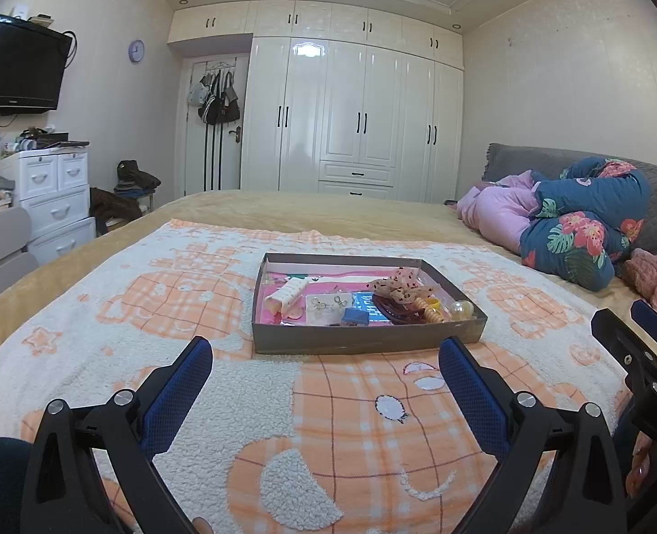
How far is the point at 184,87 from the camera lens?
102.94 inches

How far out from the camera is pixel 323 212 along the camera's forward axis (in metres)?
1.148

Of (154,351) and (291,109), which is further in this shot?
(291,109)

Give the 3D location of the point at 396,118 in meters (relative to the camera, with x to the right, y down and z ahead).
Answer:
(0.731, -1.569, 2.597)

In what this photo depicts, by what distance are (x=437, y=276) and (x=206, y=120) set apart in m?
3.314

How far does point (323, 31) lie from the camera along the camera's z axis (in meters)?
2.166

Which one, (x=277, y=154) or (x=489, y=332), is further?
(x=277, y=154)

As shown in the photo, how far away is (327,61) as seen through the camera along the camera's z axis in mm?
2310

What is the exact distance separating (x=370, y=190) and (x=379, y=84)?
1.182 m

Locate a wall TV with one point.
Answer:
(13,66)

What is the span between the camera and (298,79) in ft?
7.742

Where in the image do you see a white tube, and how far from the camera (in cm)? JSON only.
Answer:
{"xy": [287, 290], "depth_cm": 36.0}

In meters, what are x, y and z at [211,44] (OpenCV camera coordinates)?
(-1.313, -2.524, 2.213)

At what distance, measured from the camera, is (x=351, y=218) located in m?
1.082

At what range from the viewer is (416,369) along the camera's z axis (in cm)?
28.5

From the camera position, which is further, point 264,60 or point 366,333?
point 264,60

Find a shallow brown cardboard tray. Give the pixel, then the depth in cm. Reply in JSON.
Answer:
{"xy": [361, 340], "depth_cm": 30.3}

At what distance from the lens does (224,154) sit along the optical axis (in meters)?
2.995

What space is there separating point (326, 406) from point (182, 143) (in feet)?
11.894

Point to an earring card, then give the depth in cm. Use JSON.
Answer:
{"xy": [328, 303], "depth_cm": 35.4}

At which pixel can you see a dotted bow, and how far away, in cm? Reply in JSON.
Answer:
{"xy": [401, 286], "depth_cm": 41.9}

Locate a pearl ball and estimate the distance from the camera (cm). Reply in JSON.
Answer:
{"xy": [461, 309], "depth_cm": 34.6}

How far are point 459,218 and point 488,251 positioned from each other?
30.13 inches
